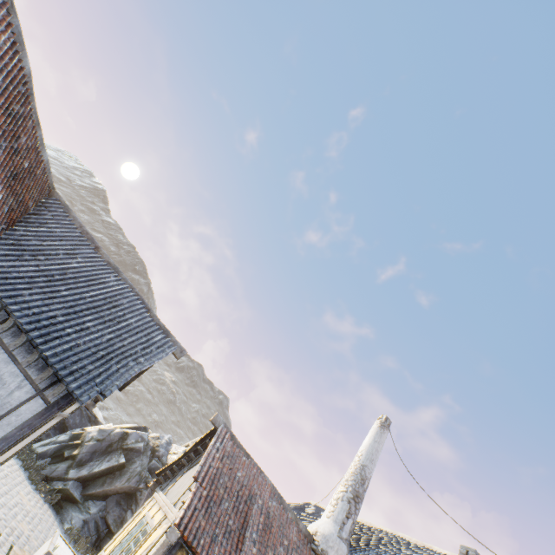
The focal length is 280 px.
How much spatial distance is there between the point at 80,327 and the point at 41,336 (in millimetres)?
1002

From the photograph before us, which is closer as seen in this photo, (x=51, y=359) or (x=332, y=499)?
(x=51, y=359)

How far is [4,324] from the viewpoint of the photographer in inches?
267

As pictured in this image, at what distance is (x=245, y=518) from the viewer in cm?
874

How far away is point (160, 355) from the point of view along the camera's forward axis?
9.13 meters

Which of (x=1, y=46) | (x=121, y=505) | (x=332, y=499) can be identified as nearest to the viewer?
(x=1, y=46)

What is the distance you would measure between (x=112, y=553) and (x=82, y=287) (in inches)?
318

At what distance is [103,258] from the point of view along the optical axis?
10.1 metres

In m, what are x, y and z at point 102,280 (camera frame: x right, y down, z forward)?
(-5.85, 0.10, 9.30)

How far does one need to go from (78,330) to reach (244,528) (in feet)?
25.0

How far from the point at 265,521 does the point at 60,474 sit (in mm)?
10234

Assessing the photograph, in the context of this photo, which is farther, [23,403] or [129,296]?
[129,296]

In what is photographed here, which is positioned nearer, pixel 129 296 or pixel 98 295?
pixel 98 295

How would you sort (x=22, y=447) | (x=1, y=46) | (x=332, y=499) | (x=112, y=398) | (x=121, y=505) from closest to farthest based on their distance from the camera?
(x=1, y=46) → (x=22, y=447) → (x=332, y=499) → (x=121, y=505) → (x=112, y=398)

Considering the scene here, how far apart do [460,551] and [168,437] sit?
1529 centimetres

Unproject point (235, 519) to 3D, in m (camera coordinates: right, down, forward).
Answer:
(-1.27, 7.33, 8.39)

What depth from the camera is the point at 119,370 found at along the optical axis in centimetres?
759

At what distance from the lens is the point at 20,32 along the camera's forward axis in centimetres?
611

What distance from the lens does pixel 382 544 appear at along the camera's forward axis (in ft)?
37.9

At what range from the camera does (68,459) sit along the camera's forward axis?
13609 millimetres

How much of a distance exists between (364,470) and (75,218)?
1568 centimetres

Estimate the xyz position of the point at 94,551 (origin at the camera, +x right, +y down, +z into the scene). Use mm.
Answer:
(-7343, 10988, 11109)

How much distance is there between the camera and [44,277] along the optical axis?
7664 mm
